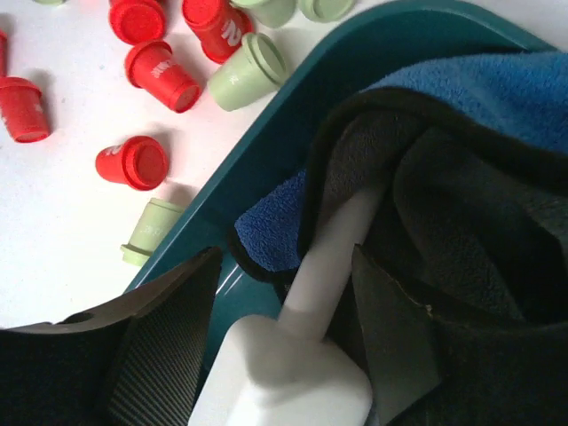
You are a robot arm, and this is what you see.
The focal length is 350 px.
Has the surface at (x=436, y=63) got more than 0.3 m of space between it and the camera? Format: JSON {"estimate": false}
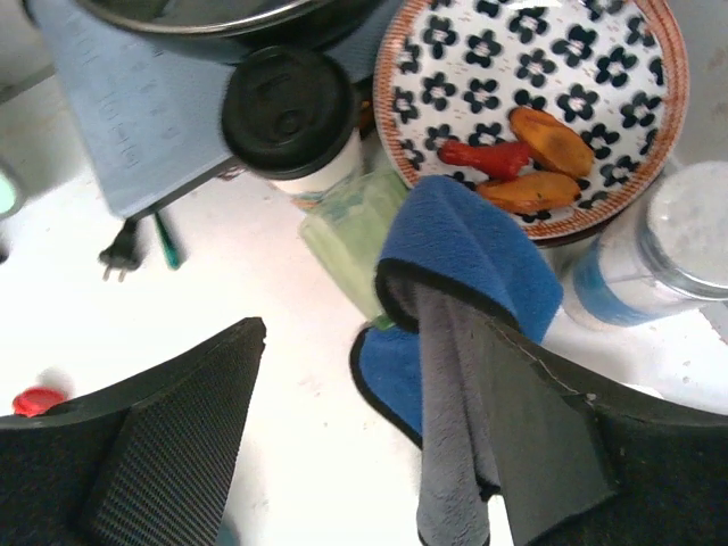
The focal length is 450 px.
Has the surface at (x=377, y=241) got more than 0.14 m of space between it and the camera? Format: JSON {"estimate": true}
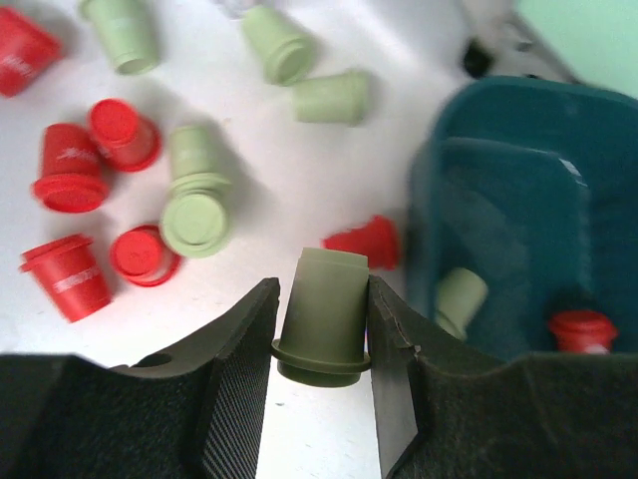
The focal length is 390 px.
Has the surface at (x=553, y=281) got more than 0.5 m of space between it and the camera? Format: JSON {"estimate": false}
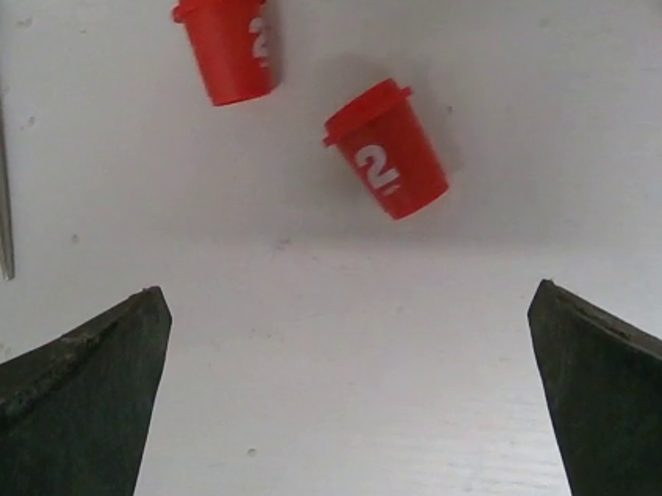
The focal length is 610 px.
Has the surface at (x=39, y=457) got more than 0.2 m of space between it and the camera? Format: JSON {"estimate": false}
